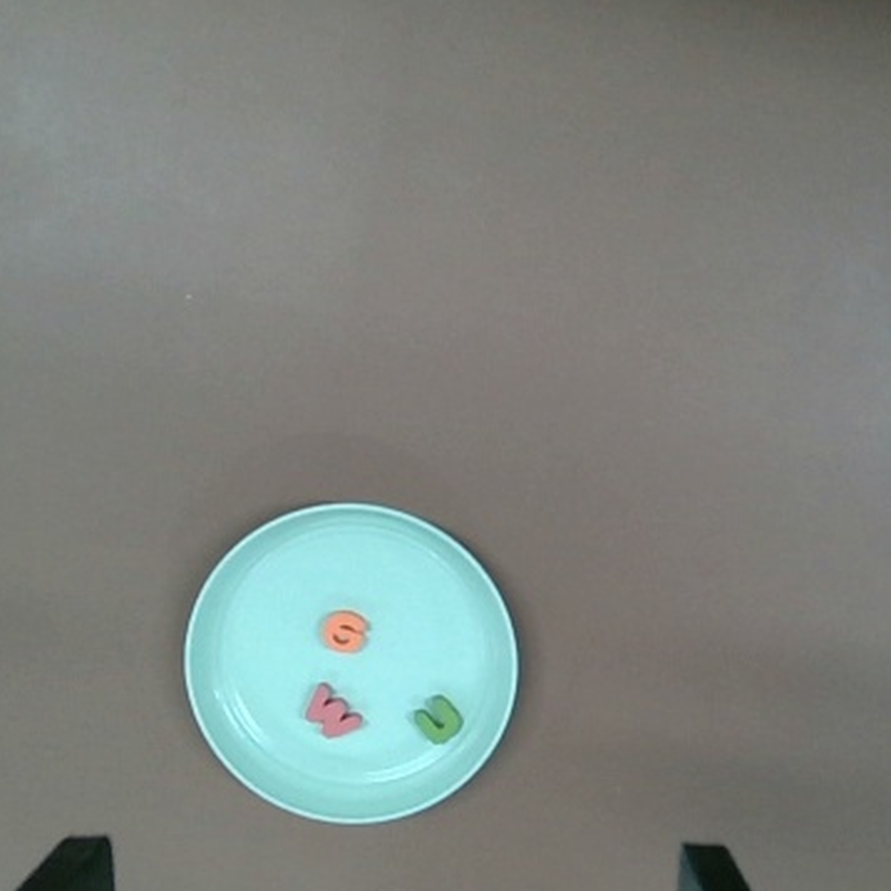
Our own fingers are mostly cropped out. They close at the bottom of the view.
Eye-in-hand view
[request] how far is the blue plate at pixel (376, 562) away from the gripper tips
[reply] 42.1 centimeters.
